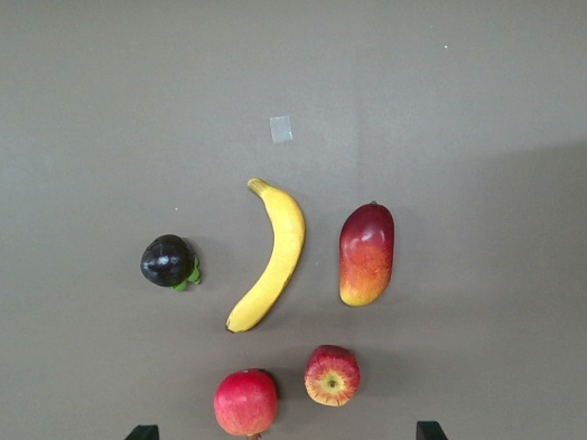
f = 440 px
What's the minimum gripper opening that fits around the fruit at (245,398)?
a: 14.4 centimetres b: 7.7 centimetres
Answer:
b
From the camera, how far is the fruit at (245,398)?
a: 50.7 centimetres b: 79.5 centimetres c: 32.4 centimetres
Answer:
a
